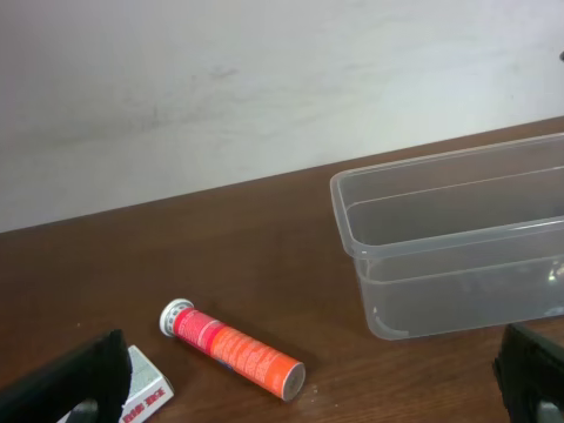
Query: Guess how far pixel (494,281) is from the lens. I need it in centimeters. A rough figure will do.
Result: 26
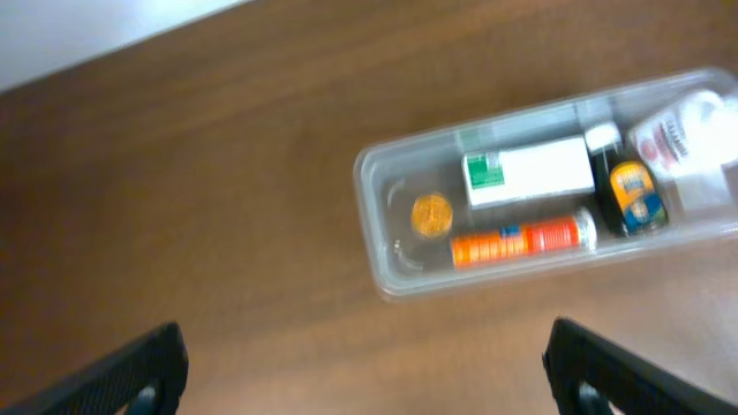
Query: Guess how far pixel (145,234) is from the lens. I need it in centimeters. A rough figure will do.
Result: 47
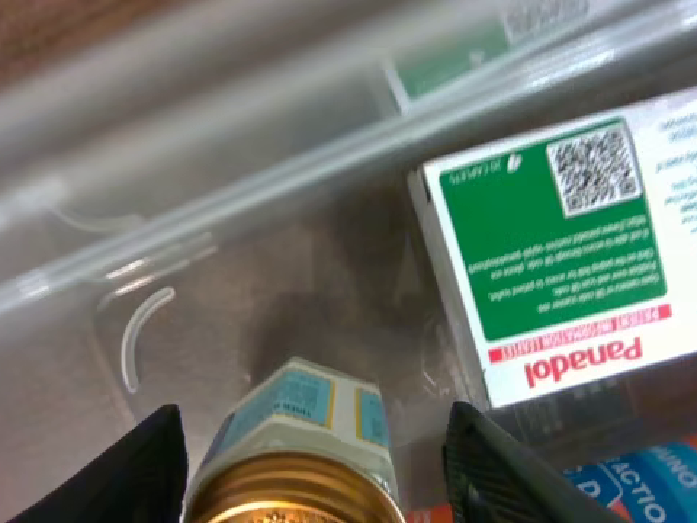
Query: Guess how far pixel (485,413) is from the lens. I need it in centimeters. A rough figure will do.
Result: 13
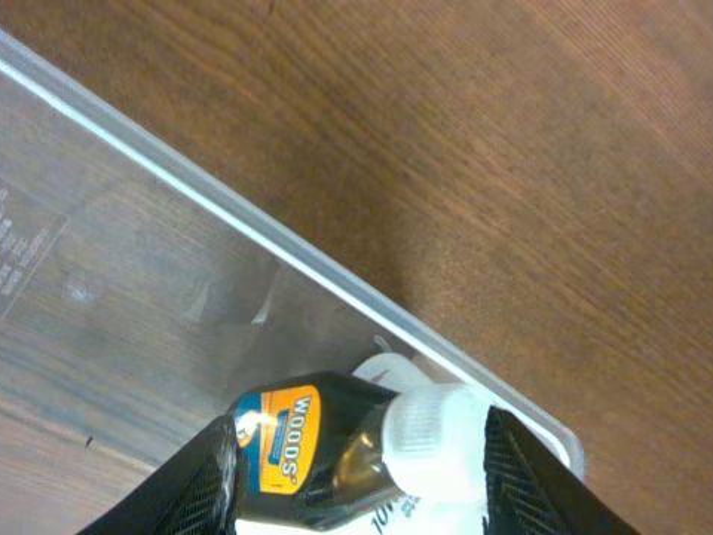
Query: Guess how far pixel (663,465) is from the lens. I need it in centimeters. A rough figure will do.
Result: 31
